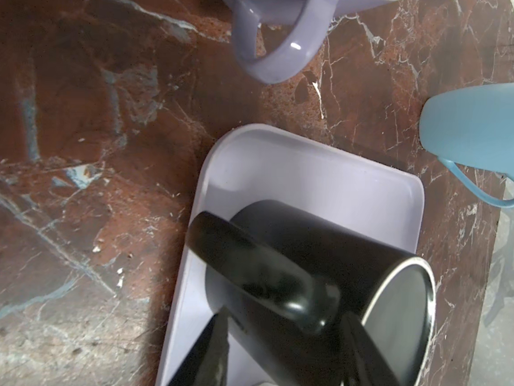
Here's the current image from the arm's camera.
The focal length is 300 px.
[request] If the box drawn around the black mug near (x=293, y=270) is expanded until it covers the blue mug near (x=485, y=126) too, which vertical edge of the box stays where it was, the left or right one?
(A) left (B) right
[reply] (A)
[request] Suppose the black mug near (x=293, y=270) got nudged directly away from the blue mug near (x=485, y=126). Would it move to the left or right in the image?
(A) right (B) left
[reply] (B)
[request] If someone denied that the blue mug near (x=485, y=126) is farther from the camera than the black mug near (x=293, y=270), would they be wrong or right?
(A) right (B) wrong
[reply] (B)
